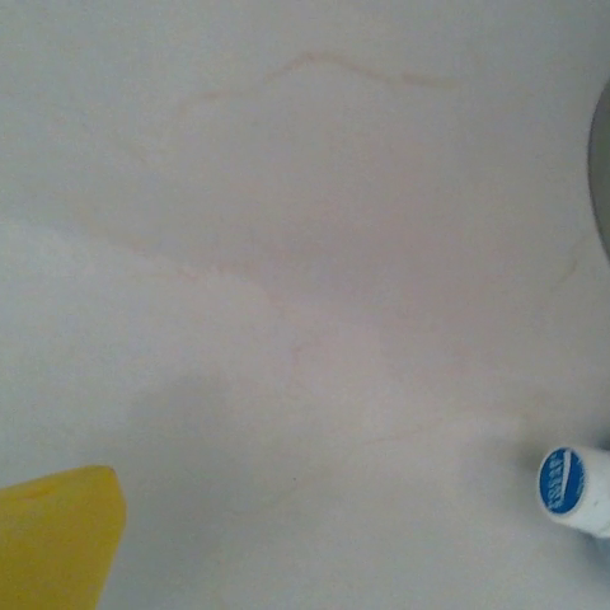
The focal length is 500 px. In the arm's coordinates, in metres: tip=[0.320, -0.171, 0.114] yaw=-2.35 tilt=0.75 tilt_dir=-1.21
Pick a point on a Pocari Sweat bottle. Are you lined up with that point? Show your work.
Pocari Sweat bottle: at (581, 479)
Going straight down, the gripper lands at: (274, 454)
Offset right in the image ≈ 0.102 m
Offset up in the image ≈ -0.011 m
Image right, in the arm's axes = (cos(yaw), sin(yaw)) = (cos(-2.35), sin(-2.35)) = (-0.703, -0.711)
Image up, in the arm's axes = (-sin(yaw), cos(yaw)) = (0.711, -0.703)
Move = offset right · image right + offset up · image up = 0.102 · (-0.703, -0.711) + (-0.011) · (0.711, -0.703) = (-0.080, -0.065) m
Target = tip + move = (0.320, -0.171) + (-0.080, -0.065) = (0.240, -0.236) m
Length of the move = √((-0.080)² + (-0.065)²) = 0.103 m
Lined up (within 0.02 m)? 0.103 ≥ 0.02, so no
